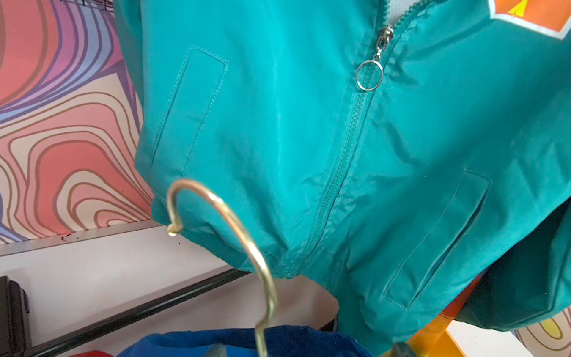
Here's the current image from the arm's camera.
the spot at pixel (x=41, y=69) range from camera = 393 mm
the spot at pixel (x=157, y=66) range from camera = 184 mm
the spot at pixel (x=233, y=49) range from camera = 192 mm
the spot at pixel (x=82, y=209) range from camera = 513 mm
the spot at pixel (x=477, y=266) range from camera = 193 mm
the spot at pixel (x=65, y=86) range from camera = 413 mm
